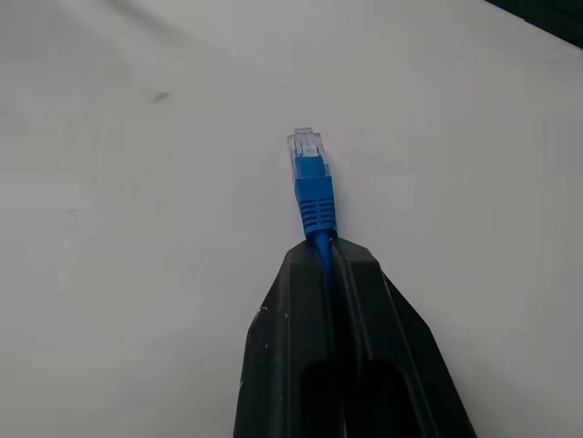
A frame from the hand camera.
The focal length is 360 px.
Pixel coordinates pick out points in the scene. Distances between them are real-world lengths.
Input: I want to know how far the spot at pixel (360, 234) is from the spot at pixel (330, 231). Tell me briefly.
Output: Somewhere around 1.9 centimetres.
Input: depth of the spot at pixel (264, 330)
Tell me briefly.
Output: 6.5 centimetres or so.
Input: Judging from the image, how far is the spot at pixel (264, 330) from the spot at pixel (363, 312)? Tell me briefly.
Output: roughly 1.8 centimetres
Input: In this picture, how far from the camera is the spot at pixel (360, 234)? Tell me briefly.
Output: About 11.4 centimetres.
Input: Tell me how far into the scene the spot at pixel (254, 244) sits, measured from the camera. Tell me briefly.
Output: Maybe 11.1 centimetres.
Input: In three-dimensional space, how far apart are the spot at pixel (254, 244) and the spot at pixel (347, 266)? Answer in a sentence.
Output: I get 4.4 centimetres.
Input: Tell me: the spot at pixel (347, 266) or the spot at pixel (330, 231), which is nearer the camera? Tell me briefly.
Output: Should be the spot at pixel (347, 266).
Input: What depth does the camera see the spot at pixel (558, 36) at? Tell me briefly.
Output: Somewhere near 18.2 centimetres.
